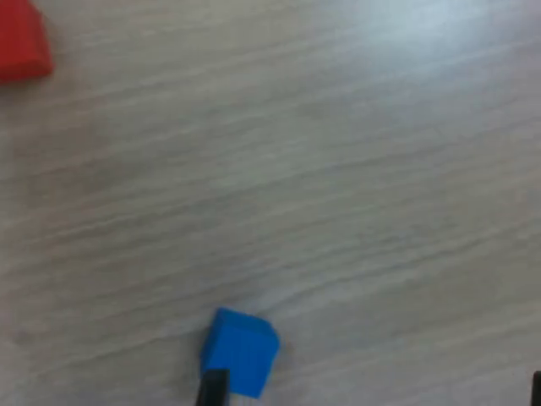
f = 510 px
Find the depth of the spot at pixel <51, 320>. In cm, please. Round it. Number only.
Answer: 22
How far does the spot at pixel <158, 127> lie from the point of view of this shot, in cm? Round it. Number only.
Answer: 22
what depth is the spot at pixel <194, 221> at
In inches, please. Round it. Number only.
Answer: 9
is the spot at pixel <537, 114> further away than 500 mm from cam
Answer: no
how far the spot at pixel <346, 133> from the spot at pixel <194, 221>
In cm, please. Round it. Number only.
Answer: 8
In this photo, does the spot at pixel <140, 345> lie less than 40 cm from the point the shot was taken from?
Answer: yes
